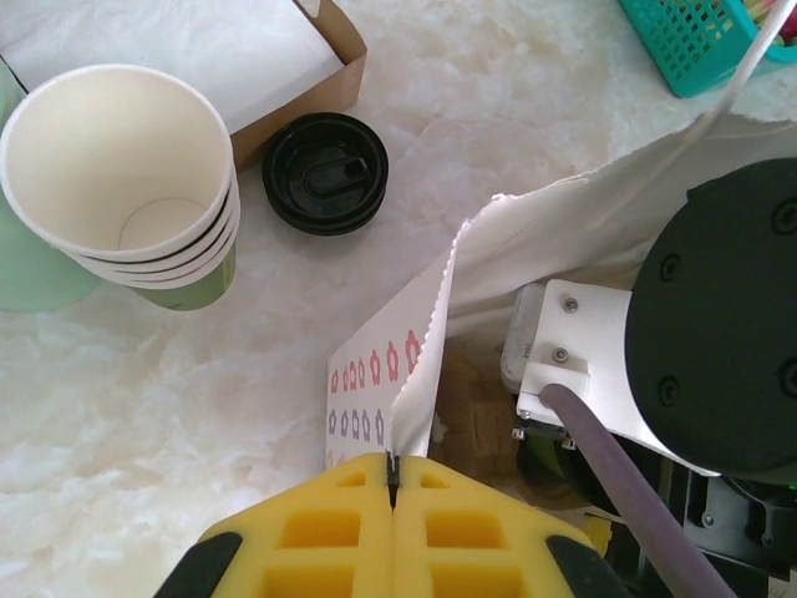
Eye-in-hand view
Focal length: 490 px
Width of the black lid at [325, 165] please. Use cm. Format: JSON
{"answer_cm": 9}

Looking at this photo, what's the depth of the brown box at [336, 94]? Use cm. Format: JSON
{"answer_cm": 37}

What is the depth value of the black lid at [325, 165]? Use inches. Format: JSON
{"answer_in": 14}

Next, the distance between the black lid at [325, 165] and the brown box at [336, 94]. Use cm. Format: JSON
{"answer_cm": 6}

